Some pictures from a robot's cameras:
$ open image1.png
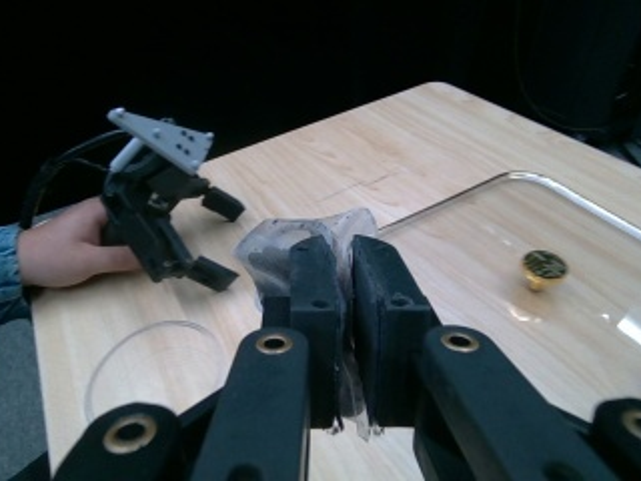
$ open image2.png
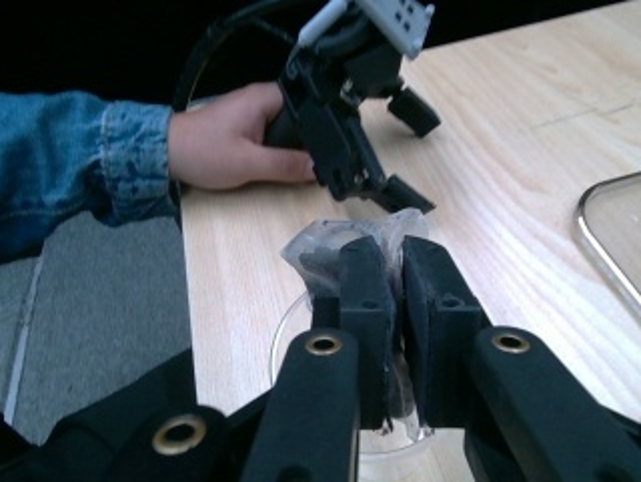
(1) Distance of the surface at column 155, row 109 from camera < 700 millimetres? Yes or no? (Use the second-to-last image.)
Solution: No
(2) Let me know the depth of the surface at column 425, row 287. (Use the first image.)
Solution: 371 millimetres
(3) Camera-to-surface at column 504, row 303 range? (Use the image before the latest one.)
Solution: 356 millimetres
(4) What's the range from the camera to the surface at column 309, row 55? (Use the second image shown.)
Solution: 257 millimetres
